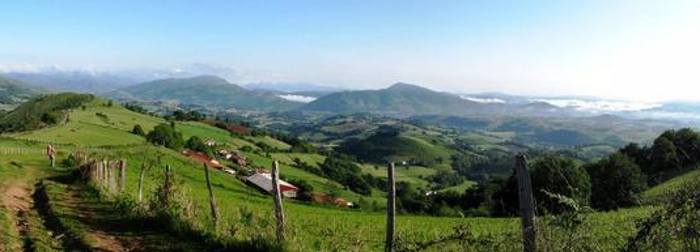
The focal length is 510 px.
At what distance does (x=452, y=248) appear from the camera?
8.84 m

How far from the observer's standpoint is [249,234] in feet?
39.4

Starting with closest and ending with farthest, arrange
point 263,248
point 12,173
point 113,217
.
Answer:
point 263,248 < point 113,217 < point 12,173

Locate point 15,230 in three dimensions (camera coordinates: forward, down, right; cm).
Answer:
(1444, 289, -925)

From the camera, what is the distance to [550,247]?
24.6 feet

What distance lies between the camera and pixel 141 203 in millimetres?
17093

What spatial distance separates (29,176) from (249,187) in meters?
29.5

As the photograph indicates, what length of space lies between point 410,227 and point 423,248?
1101 cm

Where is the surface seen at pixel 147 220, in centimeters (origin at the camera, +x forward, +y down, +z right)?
(1563, 283, -610)

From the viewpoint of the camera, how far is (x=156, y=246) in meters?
12.8

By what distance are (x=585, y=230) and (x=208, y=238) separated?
877cm

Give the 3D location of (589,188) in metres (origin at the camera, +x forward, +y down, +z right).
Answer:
(53.89, 6.65, 25.34)

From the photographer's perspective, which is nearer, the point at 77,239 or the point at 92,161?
the point at 77,239

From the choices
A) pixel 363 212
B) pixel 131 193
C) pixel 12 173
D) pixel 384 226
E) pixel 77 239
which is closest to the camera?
pixel 77 239

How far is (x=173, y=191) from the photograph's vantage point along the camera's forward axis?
1554 cm

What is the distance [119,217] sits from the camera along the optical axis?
55.4 ft

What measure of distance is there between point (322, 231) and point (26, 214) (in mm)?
9851

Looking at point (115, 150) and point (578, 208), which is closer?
point (578, 208)

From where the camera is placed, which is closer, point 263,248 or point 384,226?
point 263,248

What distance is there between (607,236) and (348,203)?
6193cm

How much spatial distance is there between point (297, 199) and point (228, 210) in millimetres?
44312

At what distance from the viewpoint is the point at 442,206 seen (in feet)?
223

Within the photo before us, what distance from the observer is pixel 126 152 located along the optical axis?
5201cm
